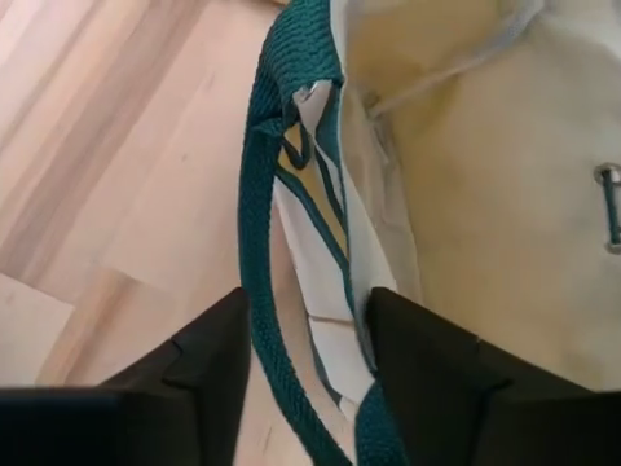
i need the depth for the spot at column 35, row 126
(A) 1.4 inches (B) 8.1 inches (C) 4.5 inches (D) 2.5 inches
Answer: B
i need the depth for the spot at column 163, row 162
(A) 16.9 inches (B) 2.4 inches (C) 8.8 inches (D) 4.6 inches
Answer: C
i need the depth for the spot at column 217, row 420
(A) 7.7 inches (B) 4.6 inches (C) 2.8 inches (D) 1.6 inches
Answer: C
